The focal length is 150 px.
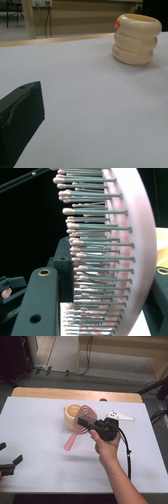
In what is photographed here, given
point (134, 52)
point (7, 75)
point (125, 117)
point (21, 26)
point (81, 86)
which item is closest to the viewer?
point (125, 117)

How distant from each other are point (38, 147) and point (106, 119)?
93 mm

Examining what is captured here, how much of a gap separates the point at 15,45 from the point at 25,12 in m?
1.463

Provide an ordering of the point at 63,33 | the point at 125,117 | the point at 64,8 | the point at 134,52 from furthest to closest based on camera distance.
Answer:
the point at 63,33 → the point at 64,8 → the point at 134,52 → the point at 125,117

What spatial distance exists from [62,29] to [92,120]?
1.519 metres

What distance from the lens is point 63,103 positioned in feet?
0.780

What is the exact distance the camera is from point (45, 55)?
1.253 feet

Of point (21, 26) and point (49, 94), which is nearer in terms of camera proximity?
point (49, 94)

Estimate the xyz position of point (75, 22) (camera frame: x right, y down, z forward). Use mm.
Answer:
(-84, -636, 1580)

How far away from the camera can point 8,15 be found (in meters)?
3.059

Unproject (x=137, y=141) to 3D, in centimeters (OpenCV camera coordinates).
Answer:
(6.7, 7.2, 18.3)

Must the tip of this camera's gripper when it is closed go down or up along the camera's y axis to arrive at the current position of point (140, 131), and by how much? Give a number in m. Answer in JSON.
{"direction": "down", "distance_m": 0.062}

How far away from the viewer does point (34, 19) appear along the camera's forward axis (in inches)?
58.32

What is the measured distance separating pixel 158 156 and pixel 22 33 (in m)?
2.834

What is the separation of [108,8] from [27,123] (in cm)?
174.6

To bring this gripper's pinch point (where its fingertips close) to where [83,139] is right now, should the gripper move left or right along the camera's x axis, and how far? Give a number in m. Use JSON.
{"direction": "left", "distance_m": 0.023}

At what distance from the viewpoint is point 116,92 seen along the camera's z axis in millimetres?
265

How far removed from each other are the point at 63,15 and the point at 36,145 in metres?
1.534

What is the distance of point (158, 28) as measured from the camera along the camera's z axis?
0.307 meters

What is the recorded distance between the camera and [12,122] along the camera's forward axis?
0.066m

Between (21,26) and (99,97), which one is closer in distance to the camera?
(99,97)

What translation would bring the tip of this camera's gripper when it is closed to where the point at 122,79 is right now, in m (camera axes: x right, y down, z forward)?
(0.056, -0.011, 0.191)

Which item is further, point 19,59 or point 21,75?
point 19,59

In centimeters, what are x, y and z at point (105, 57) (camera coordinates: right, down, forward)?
(5.6, -6.9, 38.5)

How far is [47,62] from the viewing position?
0.349 meters

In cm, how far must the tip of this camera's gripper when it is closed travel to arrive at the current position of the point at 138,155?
10.7

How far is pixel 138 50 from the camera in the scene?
0.326 m
